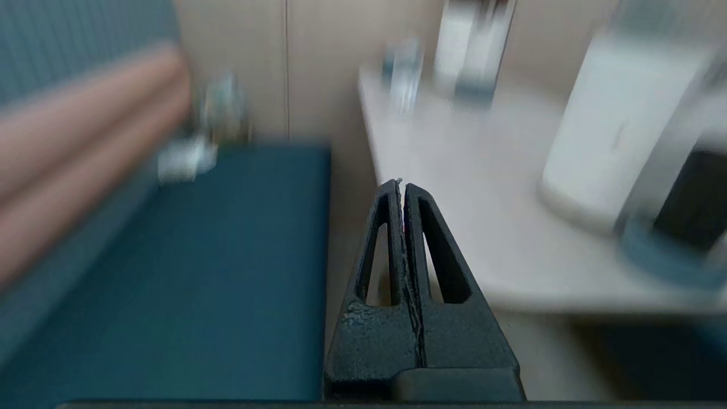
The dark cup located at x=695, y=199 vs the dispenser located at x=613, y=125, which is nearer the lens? the dark cup
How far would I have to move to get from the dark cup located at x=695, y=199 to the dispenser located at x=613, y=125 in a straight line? 0.135 metres
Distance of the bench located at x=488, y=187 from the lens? 0.648 metres
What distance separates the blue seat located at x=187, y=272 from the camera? 0.826 metres
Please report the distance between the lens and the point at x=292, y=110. 1.541 metres
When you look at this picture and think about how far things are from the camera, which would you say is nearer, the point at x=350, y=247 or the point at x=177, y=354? the point at x=177, y=354
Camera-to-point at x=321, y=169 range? 1.321 metres
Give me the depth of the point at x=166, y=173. 1.204 metres
